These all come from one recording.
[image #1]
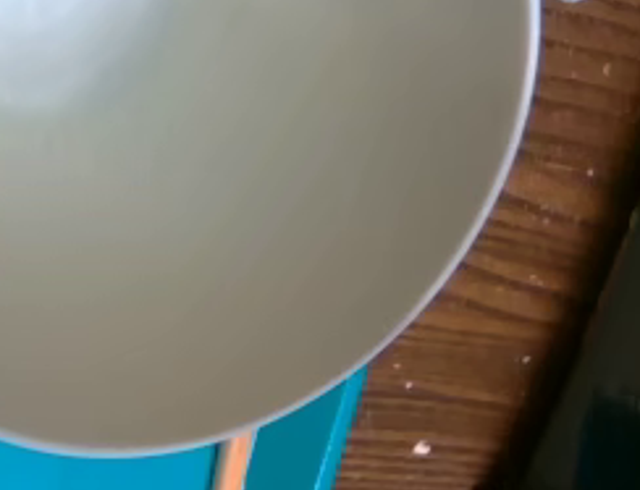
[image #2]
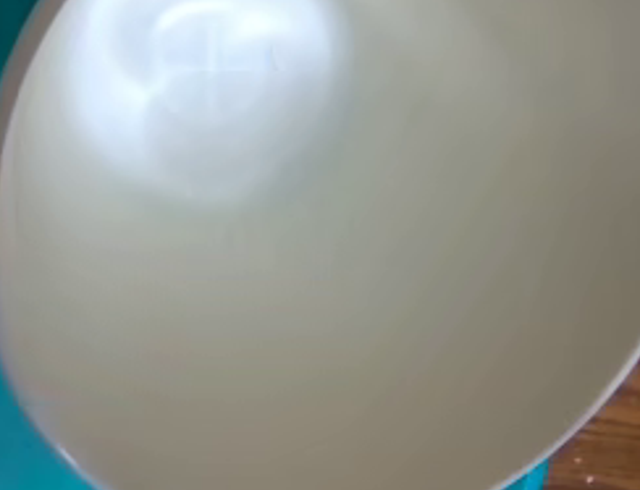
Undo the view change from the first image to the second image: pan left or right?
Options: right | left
right
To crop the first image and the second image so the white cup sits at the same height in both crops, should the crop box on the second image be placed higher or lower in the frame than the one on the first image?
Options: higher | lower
lower
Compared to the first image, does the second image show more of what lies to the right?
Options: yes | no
no
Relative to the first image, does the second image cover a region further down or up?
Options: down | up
up
